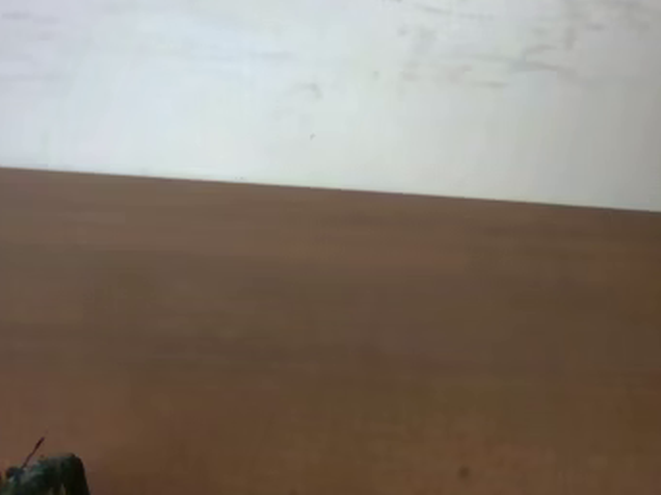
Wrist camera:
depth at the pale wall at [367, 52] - 0.568 metres.
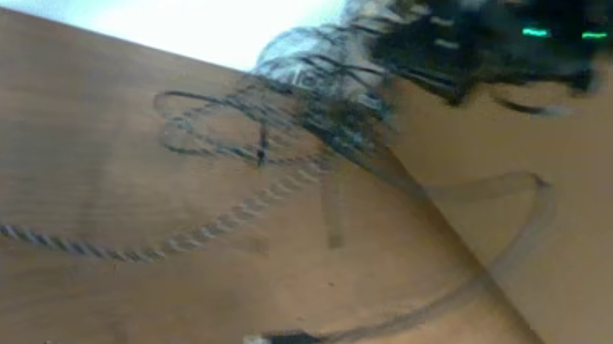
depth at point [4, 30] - 0.477 metres.
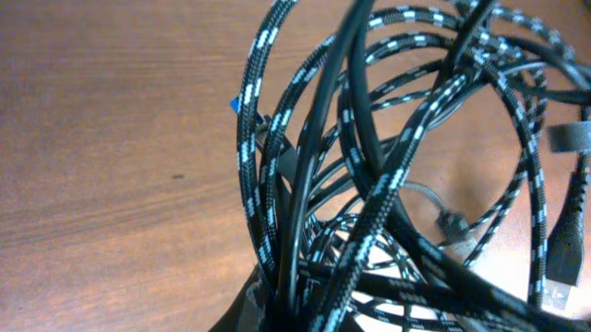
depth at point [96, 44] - 0.339 metres.
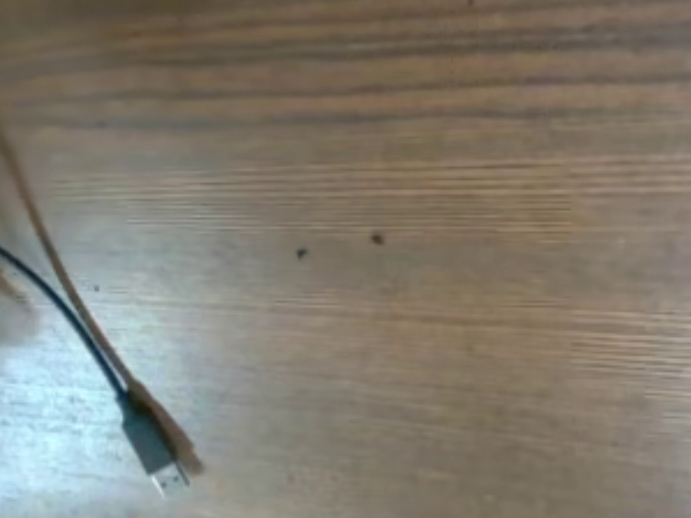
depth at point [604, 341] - 0.246 metres.
